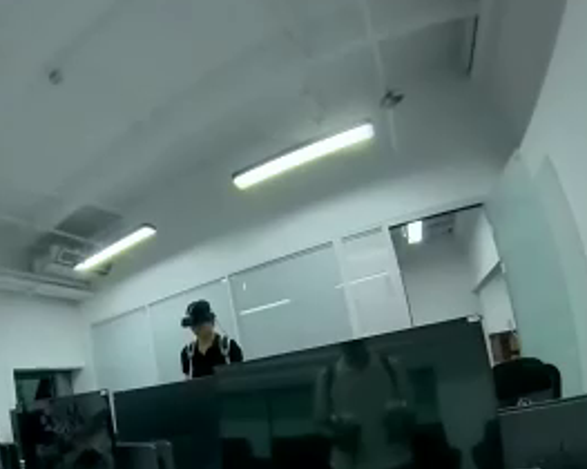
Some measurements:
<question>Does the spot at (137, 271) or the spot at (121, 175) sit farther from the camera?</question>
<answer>the spot at (137, 271)</answer>
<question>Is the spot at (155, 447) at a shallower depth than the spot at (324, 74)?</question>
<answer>yep</answer>
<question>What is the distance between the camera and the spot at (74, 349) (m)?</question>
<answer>roughly 3.85m</answer>
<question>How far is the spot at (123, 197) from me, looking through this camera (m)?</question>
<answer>roughly 3.72m</answer>
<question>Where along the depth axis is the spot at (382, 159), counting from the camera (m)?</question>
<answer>roughly 3.53m</answer>
